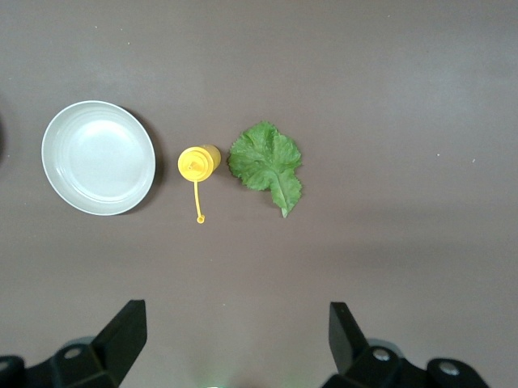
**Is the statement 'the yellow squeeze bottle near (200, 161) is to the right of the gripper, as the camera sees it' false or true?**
False.

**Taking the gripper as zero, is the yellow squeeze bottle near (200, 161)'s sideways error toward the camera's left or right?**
Left.

